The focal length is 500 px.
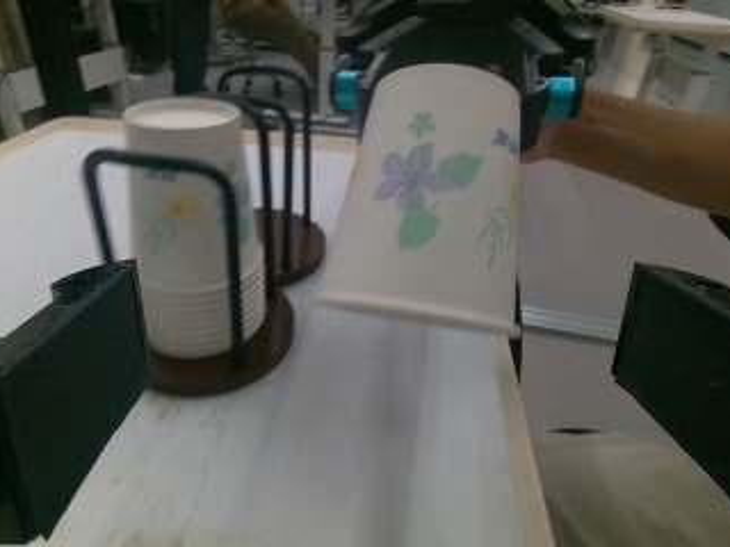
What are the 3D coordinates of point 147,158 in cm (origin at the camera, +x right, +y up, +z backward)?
(-8.9, 4.7, -19.7)

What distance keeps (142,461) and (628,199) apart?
2224 mm

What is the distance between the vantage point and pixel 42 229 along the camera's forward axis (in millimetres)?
394

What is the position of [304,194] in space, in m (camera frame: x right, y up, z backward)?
(-0.049, 0.063, -0.394)

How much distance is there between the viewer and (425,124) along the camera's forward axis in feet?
0.518

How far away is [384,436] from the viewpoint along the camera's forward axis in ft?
0.814

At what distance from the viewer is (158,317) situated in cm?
25.2

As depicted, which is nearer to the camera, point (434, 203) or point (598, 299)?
point (434, 203)

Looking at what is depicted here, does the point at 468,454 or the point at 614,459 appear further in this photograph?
the point at 614,459

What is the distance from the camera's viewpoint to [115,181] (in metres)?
0.491

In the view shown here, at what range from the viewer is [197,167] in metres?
0.199

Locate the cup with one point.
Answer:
(427, 206)

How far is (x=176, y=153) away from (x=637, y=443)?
43.3 cm

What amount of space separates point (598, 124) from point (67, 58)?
4.550 ft

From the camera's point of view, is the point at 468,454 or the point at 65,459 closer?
the point at 65,459

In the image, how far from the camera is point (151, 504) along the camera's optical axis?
0.204 m

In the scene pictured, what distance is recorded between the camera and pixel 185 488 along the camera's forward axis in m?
0.213

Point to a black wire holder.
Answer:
(233,288)

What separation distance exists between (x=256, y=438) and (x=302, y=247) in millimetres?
172
